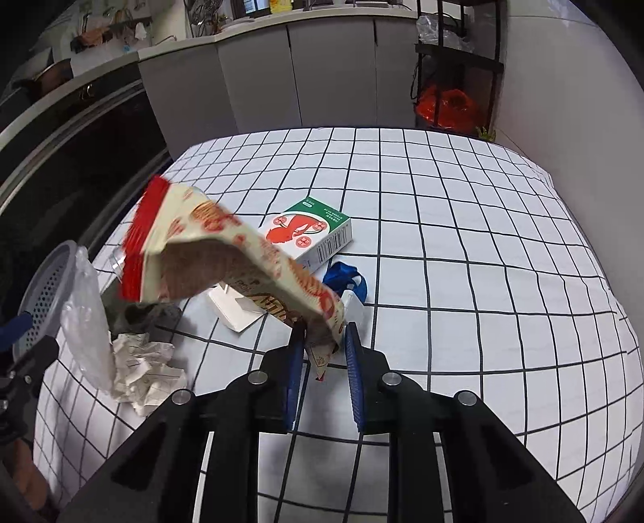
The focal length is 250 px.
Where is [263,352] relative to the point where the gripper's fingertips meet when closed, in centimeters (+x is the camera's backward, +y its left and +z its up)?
(-3.1, 4.2, -1.7)

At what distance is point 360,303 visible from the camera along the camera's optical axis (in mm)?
149

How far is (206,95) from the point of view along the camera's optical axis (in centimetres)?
77.7

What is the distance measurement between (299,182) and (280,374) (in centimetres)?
25.1

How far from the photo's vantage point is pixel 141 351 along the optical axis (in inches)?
4.75

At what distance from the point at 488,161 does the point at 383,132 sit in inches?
6.96

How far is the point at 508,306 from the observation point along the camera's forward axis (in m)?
0.156

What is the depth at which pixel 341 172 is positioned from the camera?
28.7cm

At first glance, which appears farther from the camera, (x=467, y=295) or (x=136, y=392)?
(x=467, y=295)

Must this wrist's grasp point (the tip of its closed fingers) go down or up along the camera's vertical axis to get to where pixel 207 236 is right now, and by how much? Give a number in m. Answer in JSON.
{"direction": "up", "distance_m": 0.048}

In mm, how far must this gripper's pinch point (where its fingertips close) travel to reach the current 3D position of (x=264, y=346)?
55

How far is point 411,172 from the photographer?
0.280 meters

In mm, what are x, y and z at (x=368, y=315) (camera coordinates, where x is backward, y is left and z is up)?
(-170, -32, -29)

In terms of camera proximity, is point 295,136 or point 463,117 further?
point 463,117

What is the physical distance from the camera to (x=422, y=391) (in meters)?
0.069

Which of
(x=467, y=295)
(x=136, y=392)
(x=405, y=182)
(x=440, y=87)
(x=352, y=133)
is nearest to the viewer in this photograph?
(x=136, y=392)

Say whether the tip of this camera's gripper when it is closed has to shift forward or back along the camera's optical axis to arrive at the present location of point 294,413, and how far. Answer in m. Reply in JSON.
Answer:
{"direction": "back", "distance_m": 0.059}

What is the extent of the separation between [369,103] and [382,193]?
927 millimetres

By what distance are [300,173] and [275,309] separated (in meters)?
0.240

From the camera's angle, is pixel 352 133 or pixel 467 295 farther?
pixel 352 133

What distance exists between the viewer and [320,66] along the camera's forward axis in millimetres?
776

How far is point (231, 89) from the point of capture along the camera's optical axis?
0.896 metres

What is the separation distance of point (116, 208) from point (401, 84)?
1.148 meters

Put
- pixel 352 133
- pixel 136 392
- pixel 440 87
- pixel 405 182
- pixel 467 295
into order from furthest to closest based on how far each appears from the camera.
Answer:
pixel 440 87 → pixel 352 133 → pixel 405 182 → pixel 467 295 → pixel 136 392

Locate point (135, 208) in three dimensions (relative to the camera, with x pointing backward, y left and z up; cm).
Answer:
(-32.0, 31.8, 11.2)

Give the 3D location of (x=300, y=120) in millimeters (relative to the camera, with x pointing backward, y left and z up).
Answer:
(-1018, 111, 736)

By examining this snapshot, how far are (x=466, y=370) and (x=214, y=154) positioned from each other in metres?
0.475
